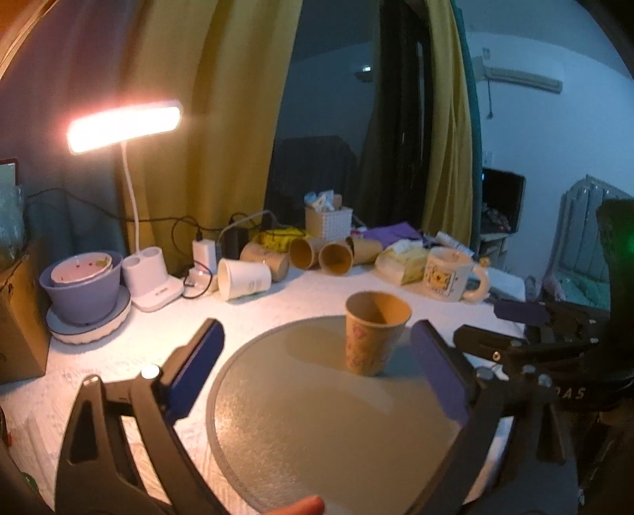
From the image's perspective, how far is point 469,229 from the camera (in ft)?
3.586

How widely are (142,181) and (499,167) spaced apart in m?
2.376

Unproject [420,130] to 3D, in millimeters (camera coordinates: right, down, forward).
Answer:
(555, -670, 1077)

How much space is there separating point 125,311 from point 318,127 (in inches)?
34.21

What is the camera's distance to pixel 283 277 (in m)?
0.493

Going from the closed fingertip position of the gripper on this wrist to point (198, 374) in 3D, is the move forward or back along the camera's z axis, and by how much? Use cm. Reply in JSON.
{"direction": "back", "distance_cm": 4.4}

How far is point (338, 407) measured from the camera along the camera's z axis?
0.704ft

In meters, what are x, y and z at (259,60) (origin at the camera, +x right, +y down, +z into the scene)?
(-0.114, -0.401, 0.366)

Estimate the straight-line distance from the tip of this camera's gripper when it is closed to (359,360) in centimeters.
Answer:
15.4

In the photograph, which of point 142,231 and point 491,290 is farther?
point 491,290

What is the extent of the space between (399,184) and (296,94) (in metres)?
0.677

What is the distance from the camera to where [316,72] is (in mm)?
740

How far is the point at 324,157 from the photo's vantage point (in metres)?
0.920

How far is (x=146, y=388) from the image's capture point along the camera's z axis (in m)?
0.060

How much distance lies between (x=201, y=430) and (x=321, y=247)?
0.431 metres

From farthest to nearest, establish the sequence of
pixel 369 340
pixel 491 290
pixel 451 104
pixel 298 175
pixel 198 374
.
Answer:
1. pixel 451 104
2. pixel 298 175
3. pixel 491 290
4. pixel 369 340
5. pixel 198 374

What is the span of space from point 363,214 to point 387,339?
1138 mm

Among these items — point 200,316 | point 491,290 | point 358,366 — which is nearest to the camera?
point 358,366

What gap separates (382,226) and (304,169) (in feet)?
2.010

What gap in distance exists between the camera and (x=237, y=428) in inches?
7.02

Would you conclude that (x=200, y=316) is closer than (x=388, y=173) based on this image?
Yes

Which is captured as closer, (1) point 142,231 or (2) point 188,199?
(1) point 142,231

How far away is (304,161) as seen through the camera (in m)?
0.839

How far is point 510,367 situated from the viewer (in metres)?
0.087

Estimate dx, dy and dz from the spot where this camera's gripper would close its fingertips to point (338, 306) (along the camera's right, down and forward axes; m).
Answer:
(0.040, 0.051, 0.283)

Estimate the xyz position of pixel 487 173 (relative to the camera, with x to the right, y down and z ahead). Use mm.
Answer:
(1390, -672, 1525)

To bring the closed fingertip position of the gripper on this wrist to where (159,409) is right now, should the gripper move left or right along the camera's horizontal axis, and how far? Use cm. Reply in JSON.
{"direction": "left", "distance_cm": 5.0}
